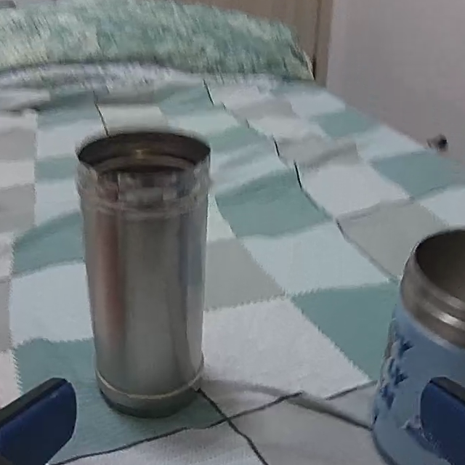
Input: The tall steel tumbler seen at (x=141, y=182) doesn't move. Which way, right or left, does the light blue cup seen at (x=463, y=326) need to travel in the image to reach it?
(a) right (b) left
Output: b
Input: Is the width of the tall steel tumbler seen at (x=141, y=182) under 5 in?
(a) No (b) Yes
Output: b
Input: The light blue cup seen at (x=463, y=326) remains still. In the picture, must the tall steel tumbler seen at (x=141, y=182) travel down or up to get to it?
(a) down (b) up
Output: a
